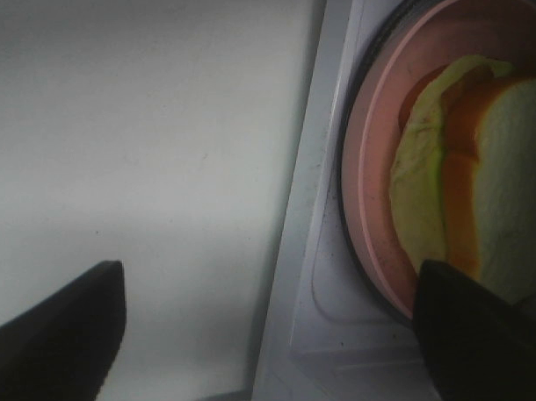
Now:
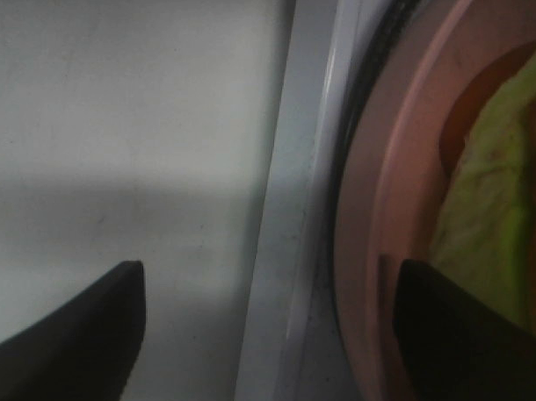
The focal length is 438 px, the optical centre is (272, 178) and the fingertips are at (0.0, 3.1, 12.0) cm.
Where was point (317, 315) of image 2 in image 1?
[328, 214]
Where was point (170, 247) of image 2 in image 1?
[239, 177]
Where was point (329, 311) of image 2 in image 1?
[335, 213]
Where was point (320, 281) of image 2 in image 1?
[330, 194]
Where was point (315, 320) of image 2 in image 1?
[327, 217]
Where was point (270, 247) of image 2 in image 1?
[301, 174]
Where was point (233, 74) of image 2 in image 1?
[281, 66]
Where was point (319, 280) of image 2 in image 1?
[330, 193]
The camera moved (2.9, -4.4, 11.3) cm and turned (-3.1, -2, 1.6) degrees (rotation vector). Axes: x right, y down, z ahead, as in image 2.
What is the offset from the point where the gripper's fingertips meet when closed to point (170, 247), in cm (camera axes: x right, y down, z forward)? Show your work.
In image 1: (239, 177)
Lens distortion: small
Without the rotation = (239, 177) rotated by (3.1, 2, -1.6) degrees = (254, 154)
Shift in y = 154 - 247 = -93 px
Pixels from centre = 154 - 178 = -24 px
Depth = (focal length · move down - pixels from centre · move ahead) / shift = (438 · (-4.4) - (-24) · 11.3) / (-93) = (-1927.2 - (-271.2)) / (-93) = -1656 / (-93) = 17.8 cm
Right of the camera = (x - centre x) · depth / focal length = (170 - 272) · 17.8 / 438 = -4.1 cm
Down from the camera = (y - centre y) · depth / focal length = (247 - 178) · 17.8 / 438 = 2.8 cm
From the fingertips = (right, down, depth) - fingertips = (-4.1, 2.8, 17.8) - (0.0, 3.1, 12.0) = (-4.1, -0.3, 5.8) cm
Is that point where the fingertips would close? no
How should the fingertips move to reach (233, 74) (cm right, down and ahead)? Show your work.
In image 1: (281, 66)
Lens distortion: small
Without the rotation = (281, 66) rotated by (3.1, 2, -1.6) degrees = (293, 40)
Shift in x = 293 - 233 = 60 px
Pixels from centre = 293 - 272 = 21 px
Depth = (focal length · move right - pixels from centre · move ahead) / shift = (438 · 2.9 - 21 · 11.3) / 60 = (1270.2 - 237.3) / 60 = 1032.9 / 60 = 17.2 cm
Right of the camera = (x - centre x) · depth / focal length = (233 - 272) · 17.2 / 438 = -1.5 cm
Down from the camera = (y - centre y) · depth / focal length = (74 - 178) · 17.2 / 438 = -4.1 cm
From the fingertips = (right, down, depth) - fingertips = (-1.5, -4.1, 17.2) - (0.0, 3.1, 12.0) = (-1.5, -7.2, 5.2) cm
Is that point where the fingertips would close? no
